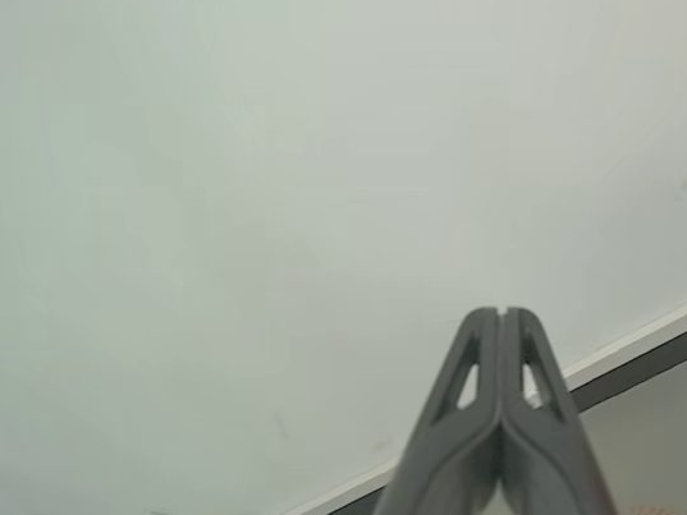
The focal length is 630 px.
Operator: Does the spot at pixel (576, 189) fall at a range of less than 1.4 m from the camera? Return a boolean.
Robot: True
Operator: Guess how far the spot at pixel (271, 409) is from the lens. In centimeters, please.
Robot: 80.6 cm.
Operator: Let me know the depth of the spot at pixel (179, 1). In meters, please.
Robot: 0.563 m.
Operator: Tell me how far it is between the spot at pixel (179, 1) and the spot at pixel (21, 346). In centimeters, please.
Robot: 46.2 cm.
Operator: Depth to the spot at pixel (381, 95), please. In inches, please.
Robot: 22.4 in.
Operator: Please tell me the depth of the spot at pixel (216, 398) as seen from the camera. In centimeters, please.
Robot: 81.0 cm.
